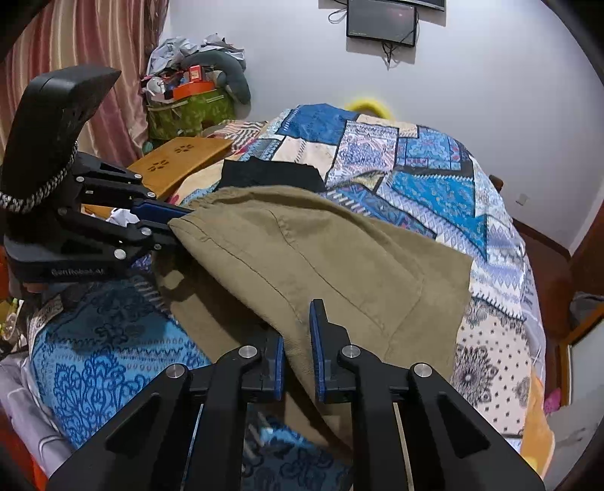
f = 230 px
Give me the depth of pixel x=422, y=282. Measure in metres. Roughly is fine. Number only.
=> 0.22
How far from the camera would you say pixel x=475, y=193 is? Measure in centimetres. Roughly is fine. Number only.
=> 44
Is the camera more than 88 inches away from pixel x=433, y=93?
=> no
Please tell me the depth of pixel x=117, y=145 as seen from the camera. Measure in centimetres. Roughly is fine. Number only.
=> 118
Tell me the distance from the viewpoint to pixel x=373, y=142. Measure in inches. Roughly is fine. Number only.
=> 24
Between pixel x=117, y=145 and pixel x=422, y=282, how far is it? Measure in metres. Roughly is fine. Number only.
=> 1.87
